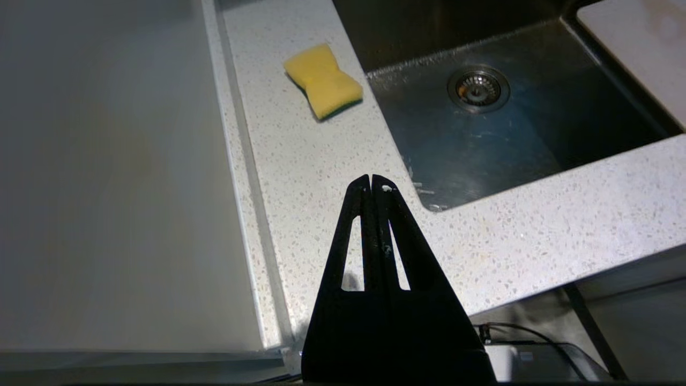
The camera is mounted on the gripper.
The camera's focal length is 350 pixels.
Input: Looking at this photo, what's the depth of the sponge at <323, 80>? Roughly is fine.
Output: Around 0.39 metres.
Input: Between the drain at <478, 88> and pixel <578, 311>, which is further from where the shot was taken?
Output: Pixel <578, 311>.
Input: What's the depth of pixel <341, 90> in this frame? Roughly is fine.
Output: Around 0.38 metres.
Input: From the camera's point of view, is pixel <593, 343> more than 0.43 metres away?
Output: Yes.
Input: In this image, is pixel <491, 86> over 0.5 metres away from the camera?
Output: Yes.
